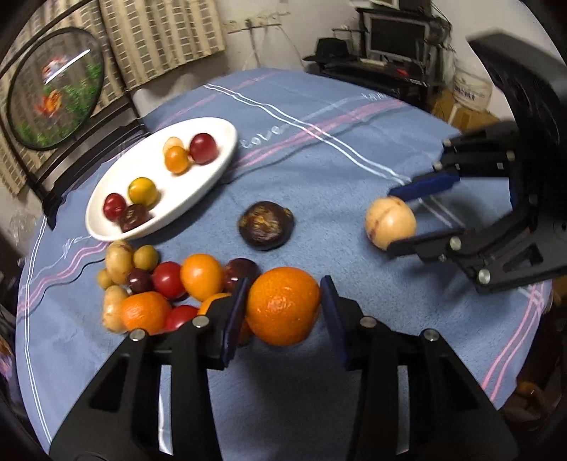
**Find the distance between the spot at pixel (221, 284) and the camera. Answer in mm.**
It's roughly 153 mm from the lens.

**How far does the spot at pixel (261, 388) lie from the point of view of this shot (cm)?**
11.4 cm.

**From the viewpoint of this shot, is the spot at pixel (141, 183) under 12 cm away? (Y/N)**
N

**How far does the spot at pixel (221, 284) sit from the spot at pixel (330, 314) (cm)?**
Looks like 9.1 cm.

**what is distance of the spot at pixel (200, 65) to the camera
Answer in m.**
0.840 m from the camera.

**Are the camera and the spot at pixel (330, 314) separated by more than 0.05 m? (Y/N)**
Y

